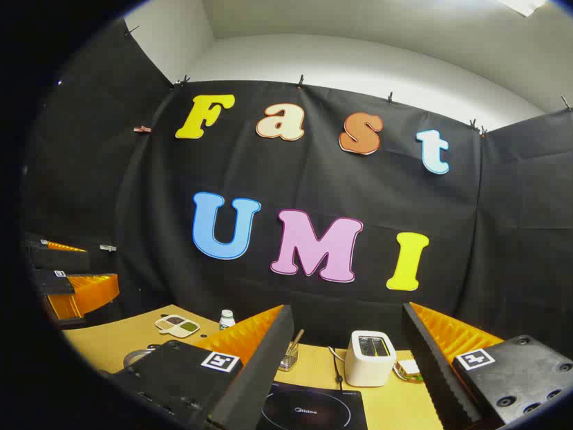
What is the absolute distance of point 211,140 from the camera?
3.587 feet

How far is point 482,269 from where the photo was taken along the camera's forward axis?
0.722 meters

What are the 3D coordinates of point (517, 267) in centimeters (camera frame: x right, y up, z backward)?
(94.1, -28.2, -52.9)

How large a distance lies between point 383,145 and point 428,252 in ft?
2.154

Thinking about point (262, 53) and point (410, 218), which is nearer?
point (410, 218)

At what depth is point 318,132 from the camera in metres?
1.069

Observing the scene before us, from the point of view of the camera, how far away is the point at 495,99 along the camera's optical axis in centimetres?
123.6

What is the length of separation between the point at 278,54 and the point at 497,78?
2.572m

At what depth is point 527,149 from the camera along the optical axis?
1.874 ft

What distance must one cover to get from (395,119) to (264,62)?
118.4 cm

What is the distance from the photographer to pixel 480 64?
119.7 centimetres

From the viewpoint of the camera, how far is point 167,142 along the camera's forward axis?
43.47 inches

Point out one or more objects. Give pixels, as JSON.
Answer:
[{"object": "induction cooktop", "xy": [312, 416]}]

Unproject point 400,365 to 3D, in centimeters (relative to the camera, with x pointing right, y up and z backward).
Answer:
(33.4, -59.7, -52.1)

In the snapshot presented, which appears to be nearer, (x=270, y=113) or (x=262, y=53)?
(x=270, y=113)

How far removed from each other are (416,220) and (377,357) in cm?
72.0

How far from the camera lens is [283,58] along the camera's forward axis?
4.571 ft
